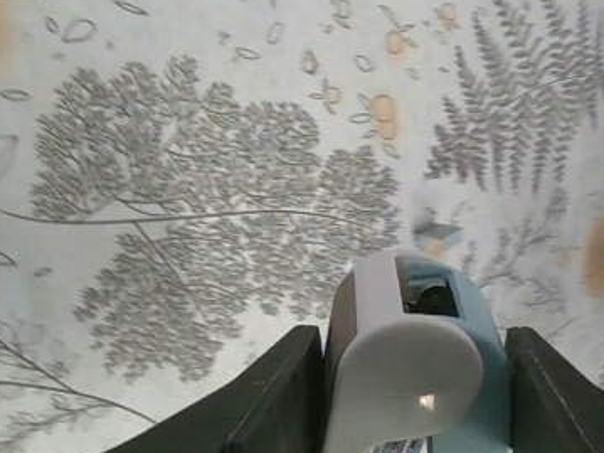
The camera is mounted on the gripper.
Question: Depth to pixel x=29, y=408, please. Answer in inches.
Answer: Looks like 7.4 in.

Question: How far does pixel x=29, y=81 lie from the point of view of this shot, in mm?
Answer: 181 mm from the camera.

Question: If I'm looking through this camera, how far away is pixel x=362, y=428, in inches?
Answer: Pixel x=362, y=428 sits about 4.9 in away.

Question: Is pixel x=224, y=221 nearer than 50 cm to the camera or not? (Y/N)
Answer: Y

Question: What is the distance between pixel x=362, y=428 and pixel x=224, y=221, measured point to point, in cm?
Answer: The distance is about 10.6 cm.

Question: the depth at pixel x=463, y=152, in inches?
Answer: Depth: 11.4 in.

